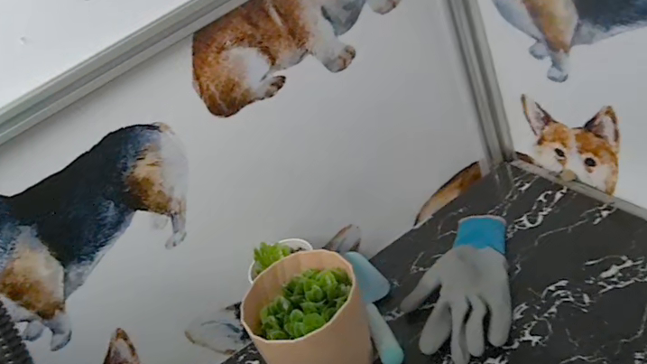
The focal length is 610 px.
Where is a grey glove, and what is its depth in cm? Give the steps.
Location: (475, 310)
Edges: (433, 264), (510, 320)
Span in the image = sqrt((510 - 433)^2 + (320 - 264)^2) = 95 px
Physical span: about 11.0 cm
Depth = focal length * physical span / span in the image = 610 * 11.0 / 95 = 70.6 cm
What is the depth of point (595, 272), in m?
0.694
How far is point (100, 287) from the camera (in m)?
0.792
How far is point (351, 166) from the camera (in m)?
0.882
